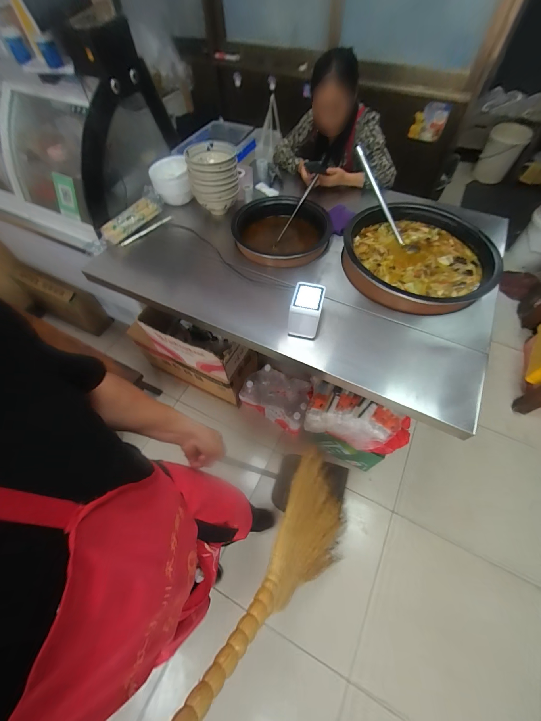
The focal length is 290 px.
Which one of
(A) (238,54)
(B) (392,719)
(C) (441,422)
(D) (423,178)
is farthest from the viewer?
(D) (423,178)

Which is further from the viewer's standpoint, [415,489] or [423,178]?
[423,178]

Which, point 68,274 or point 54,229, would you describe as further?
point 68,274

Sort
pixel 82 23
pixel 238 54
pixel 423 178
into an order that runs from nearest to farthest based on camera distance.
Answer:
pixel 82 23 → pixel 238 54 → pixel 423 178

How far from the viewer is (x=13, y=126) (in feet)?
3.711

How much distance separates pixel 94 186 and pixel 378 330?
1.245 meters

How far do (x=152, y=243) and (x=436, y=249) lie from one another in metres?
1.012

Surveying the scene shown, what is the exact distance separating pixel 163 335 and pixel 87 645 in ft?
3.222

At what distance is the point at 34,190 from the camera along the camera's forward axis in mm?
1233

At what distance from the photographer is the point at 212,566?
542 mm

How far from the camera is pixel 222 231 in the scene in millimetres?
1039

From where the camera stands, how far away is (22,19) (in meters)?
0.836

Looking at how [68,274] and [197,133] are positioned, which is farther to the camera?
[68,274]

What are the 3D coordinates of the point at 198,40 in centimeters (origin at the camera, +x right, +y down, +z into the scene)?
(-34.3, -152.6, 137.0)

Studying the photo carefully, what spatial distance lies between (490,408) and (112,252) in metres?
1.915

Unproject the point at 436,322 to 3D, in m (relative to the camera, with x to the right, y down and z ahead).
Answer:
(0.501, -0.115, 0.871)

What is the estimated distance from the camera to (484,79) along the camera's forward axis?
1.185m

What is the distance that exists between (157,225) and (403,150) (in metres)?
1.295

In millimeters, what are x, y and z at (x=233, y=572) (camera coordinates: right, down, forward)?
(-175, 988, 1343)

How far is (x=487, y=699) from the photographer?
37.35 inches

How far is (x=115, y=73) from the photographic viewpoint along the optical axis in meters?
0.877

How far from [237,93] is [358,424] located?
1.896 metres

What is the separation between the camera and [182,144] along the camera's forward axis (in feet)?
3.814
